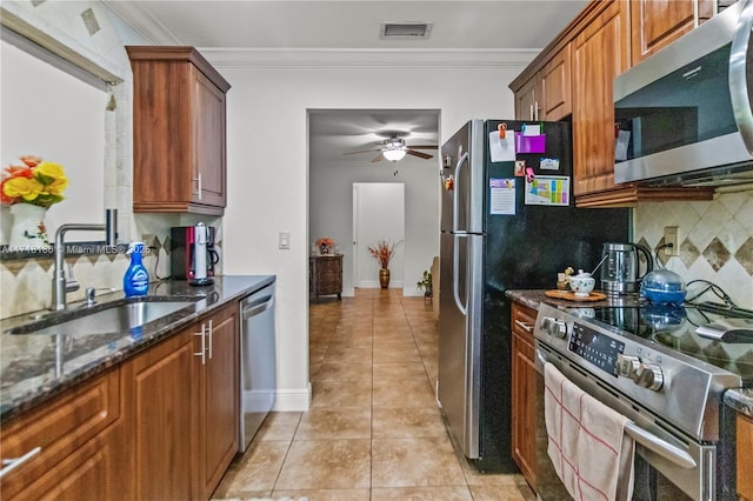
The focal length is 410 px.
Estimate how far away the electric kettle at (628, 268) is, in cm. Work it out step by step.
Opposite edges: (599, 265), (654, 265)
True size ~ 26.6 cm
Apparent size = 654 - 599 = 55 px
Depth = focal length * true size / apparent size = 410 * 26.6 / 55 = 198.3 cm
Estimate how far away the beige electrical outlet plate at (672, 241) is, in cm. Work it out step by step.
Opposite edges: (670, 225), (673, 256)
True size ~ 14.4 cm
Apparent size = sqrt((673 - 670)**2 + (256 - 225)**2) = 31 px
Depth = focal length * true size / apparent size = 410 * 14.4 / 31 = 190.5 cm
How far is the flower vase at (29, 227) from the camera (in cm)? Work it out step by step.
Opposite edges: (28, 203), (28, 250)
True size ~ 17.8 cm
Apparent size = 250 - 203 = 47 px
Depth = focal length * true size / apparent size = 410 * 17.8 / 47 = 155.3 cm
